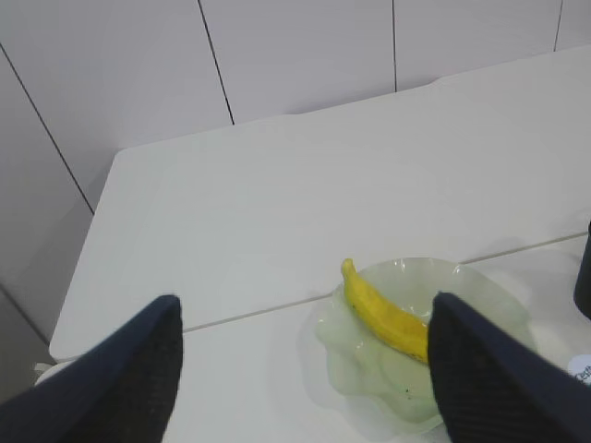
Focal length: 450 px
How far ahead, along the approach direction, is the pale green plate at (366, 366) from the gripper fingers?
roughly 307 mm
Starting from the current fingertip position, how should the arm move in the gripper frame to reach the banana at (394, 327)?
right 106 mm / down 236 mm / forward 326 mm
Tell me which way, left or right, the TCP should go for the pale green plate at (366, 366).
right
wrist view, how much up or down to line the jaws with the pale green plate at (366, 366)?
down 275 mm
